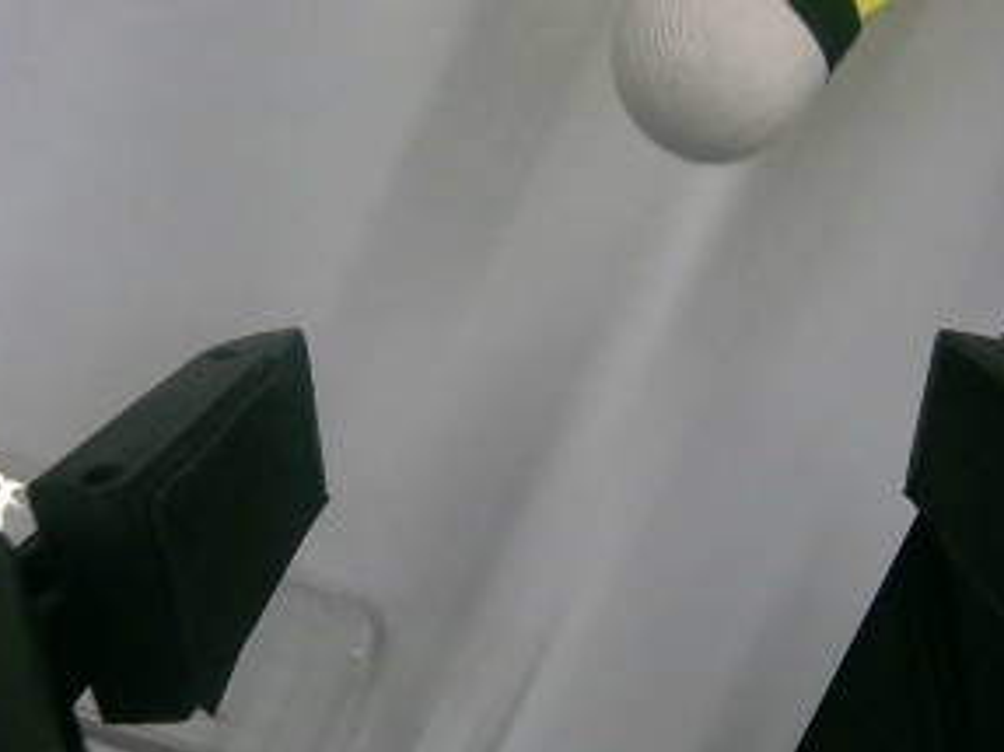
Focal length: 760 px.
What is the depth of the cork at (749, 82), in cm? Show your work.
Real size ≈ 2.5 cm
Edges: (617, 82), (823, 82)
Size in the image = 823 - 617 = 206 px
Depth = focal length * real size / size in the image = 760 * 2.5 / 206 = 9.2 cm
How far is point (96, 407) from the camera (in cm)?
17.0
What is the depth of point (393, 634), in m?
0.19
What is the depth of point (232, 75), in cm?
16.4
